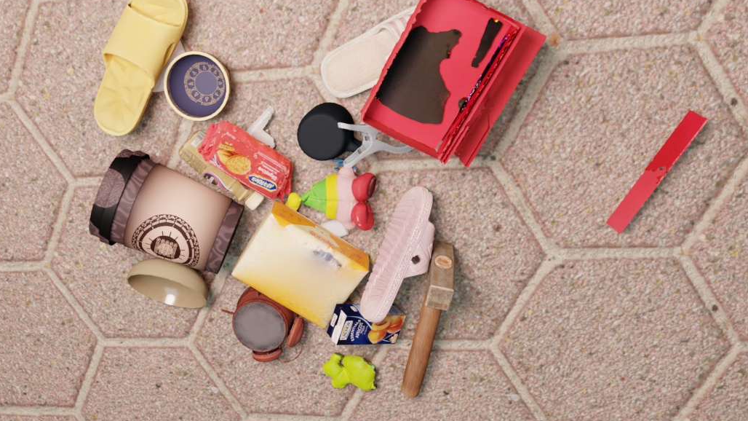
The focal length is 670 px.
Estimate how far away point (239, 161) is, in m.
1.072
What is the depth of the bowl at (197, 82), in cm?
112.1
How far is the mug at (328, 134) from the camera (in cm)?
108.3
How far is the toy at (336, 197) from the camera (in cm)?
112.0
